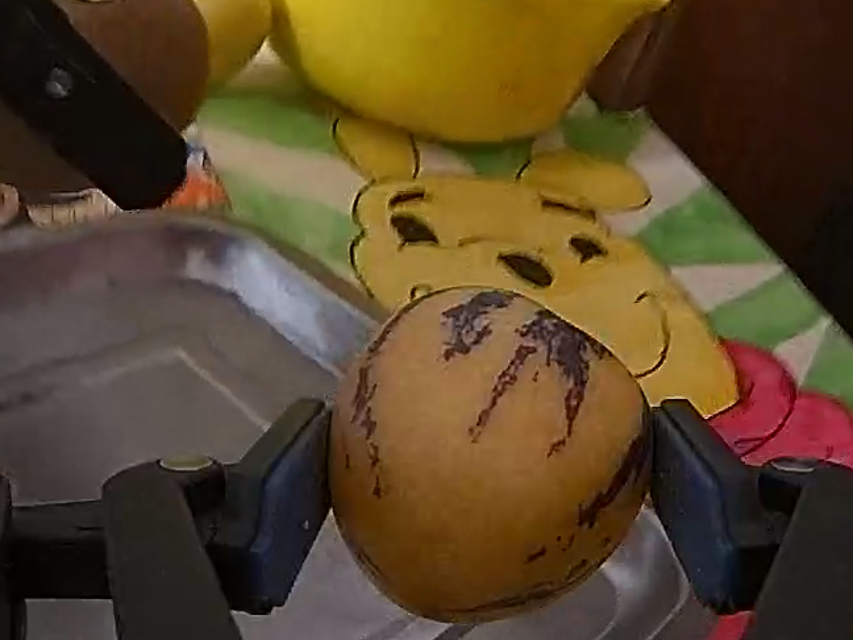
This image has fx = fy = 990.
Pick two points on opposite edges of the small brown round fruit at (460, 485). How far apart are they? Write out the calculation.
True size ≈ 4.5 cm
Opposite edges: (379, 587), (582, 333)
Apparent size = √((582 − 379)² + (587 − 333)²) = 325 px
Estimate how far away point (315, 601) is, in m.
0.190
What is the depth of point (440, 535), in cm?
12.0
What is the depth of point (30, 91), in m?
0.141
